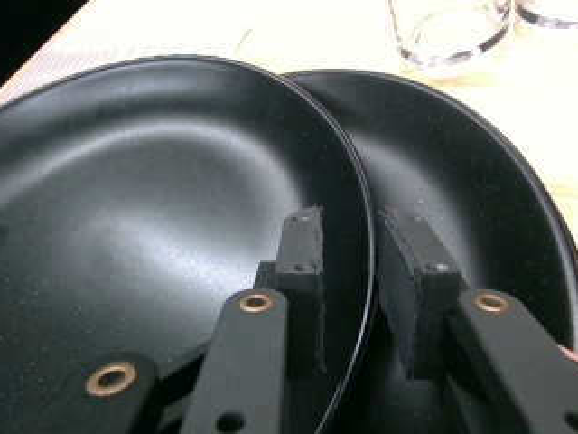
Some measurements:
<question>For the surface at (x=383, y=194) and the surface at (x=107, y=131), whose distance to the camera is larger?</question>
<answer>The surface at (x=107, y=131).</answer>
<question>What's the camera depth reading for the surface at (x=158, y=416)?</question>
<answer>5.7 centimetres.</answer>
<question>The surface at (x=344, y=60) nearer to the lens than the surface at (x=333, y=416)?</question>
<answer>Nope.</answer>
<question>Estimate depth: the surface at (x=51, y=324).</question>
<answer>16.6 centimetres.</answer>
